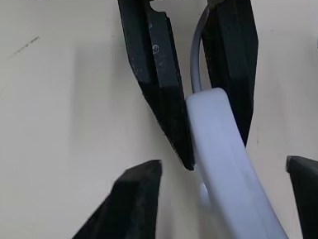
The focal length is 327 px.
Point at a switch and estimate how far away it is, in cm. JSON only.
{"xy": [235, 202], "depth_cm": 8.6}
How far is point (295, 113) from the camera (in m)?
0.191
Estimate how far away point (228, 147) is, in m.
0.093
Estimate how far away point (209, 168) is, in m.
0.090
